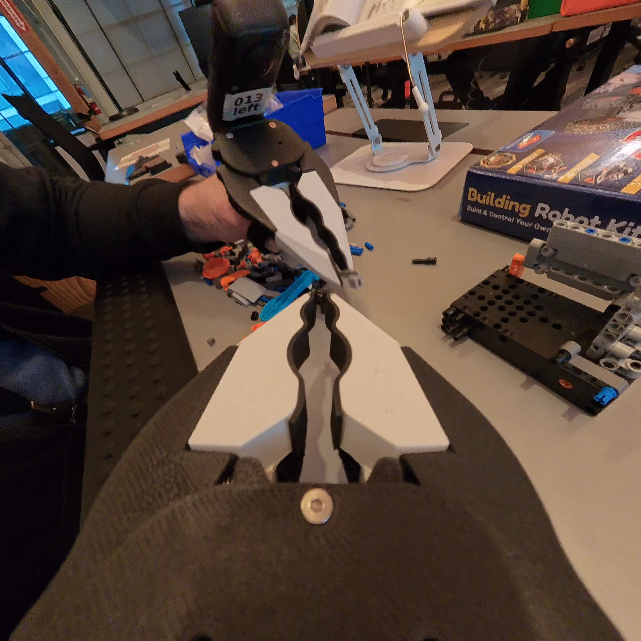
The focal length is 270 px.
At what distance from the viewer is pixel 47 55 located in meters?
3.262

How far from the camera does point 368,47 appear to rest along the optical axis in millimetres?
333

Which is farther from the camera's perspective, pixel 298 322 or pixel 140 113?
pixel 140 113

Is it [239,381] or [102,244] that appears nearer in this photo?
[239,381]

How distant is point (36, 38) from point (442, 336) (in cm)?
564.2

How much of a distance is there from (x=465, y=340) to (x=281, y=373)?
0.185 meters

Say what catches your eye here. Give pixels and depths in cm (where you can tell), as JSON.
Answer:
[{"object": "boxed construction kit", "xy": [569, 173], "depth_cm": 22.8}, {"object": "fire extinguisher", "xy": [92, 102]}, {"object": "white stand", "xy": [432, 126], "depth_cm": 39.4}, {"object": "grey bench", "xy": [485, 468], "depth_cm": 5.9}]

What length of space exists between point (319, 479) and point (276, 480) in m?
0.030

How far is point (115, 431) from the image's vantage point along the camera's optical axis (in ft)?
0.717

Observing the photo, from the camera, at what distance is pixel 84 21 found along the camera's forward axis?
4.656 m

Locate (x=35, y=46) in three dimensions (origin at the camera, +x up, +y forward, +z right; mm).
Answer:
(3234, 3171, -3364)

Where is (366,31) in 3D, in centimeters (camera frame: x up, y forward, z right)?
(34.0, 31.7, 5.4)

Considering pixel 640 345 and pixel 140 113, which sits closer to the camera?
pixel 640 345

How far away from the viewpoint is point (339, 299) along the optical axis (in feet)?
0.402

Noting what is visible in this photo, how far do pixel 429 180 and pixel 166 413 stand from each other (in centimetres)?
45.0

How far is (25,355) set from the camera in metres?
0.266

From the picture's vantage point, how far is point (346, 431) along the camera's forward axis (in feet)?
0.235

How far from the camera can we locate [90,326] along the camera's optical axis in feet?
1.191
